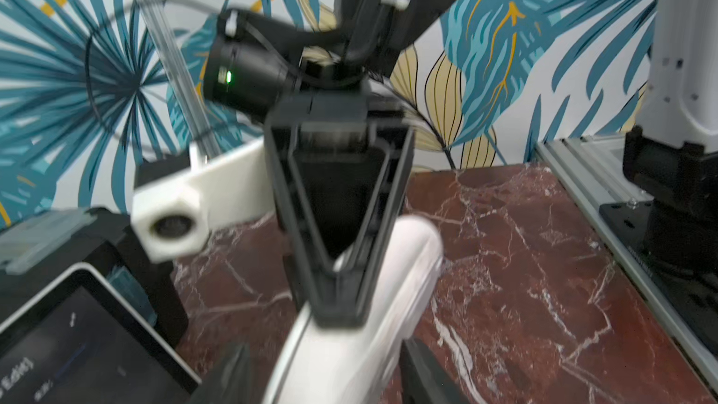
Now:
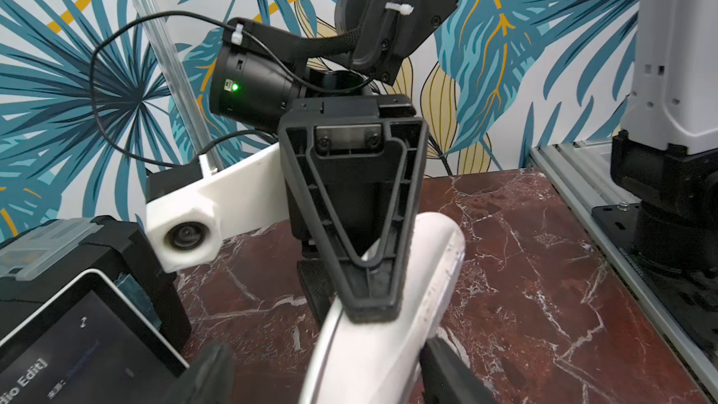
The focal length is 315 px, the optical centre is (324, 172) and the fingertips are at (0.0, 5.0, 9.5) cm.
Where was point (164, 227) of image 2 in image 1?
[150, 218]
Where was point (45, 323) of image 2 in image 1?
[33, 320]
